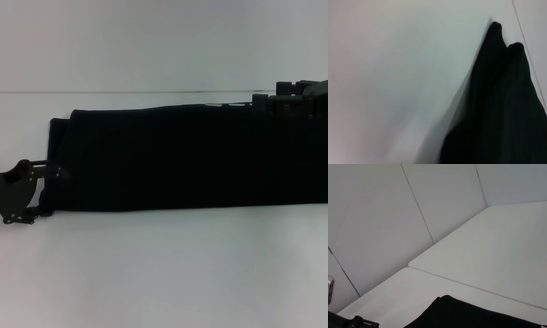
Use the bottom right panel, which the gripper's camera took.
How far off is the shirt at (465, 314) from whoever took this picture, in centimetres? Maybe 46.8 cm.
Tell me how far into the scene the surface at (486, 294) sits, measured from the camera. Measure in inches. About 20.0 in.
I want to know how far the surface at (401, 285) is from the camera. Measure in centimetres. Around 71.3 cm.
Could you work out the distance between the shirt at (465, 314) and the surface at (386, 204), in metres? Estimated: 0.534 m.
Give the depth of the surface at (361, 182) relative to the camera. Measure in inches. Estimated at 29.3 in.
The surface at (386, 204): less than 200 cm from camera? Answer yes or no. Yes.
